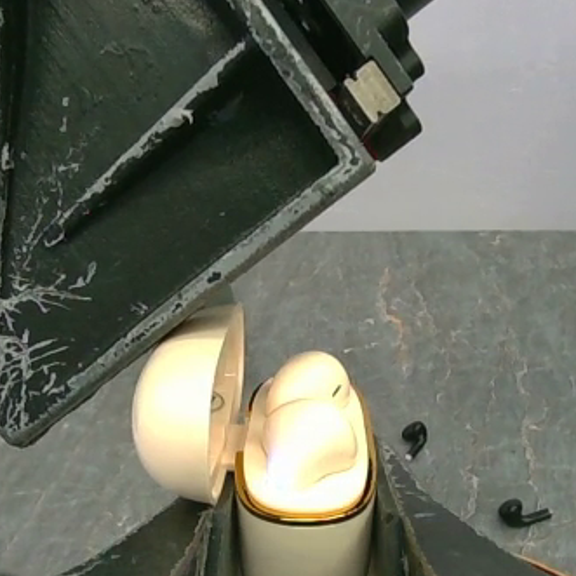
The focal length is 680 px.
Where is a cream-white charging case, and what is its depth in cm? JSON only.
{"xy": [305, 524], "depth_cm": 9.8}
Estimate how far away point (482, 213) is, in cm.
76.1
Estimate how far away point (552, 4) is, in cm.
62.2
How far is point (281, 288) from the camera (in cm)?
72.4
